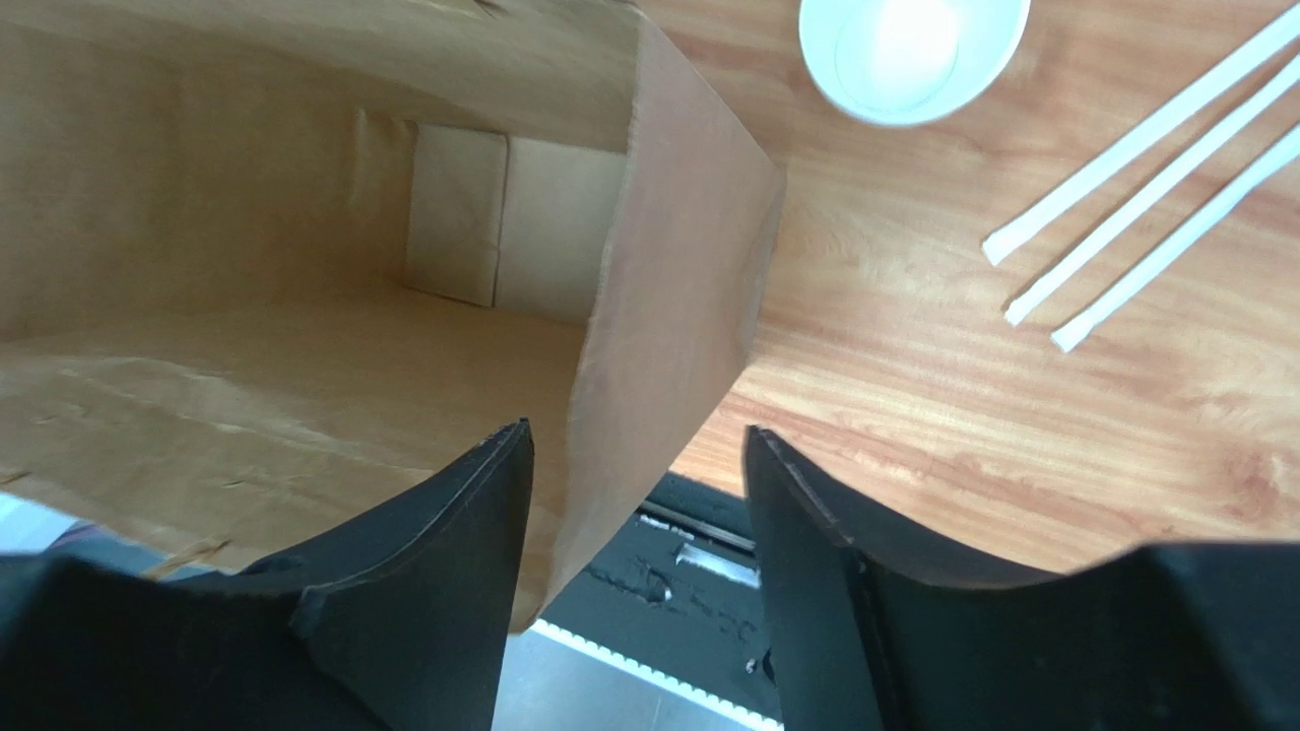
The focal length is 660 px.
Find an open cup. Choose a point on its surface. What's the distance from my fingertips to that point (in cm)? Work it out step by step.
Where the fingertips would meet: at (638, 438), depth ~ 14.9 cm
Open cup: at (913, 53), depth ~ 27.0 cm
Forward = object depth - fingertip depth = 27.0 - 14.9 = 12.1 cm
Right of the fingertips ~ 11.4 cm
Down from the fingertips ~ -14.6 cm
Straight-line distance = sqrt(forward**2 + right**2 + down**2) = sqrt(12.1**2 + 11.4**2 + (-14.6)**2) = 22.1 cm
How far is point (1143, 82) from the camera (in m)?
0.333
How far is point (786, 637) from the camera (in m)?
0.110
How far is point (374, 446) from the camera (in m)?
0.206
